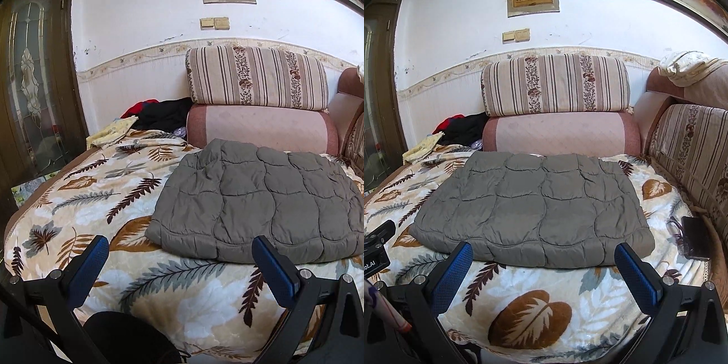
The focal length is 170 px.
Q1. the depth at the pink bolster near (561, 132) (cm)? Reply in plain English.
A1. Maybe 78.2 cm.

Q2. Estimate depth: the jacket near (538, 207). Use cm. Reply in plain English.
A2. About 32.0 cm from the camera.

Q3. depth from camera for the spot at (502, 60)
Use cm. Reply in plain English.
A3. About 86.0 cm from the camera.

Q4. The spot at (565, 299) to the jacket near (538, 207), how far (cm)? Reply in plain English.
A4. Roughly 17.7 cm.

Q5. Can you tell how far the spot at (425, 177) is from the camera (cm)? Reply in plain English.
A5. Estimated at 67.1 cm.

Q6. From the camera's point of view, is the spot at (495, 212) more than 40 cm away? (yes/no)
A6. no

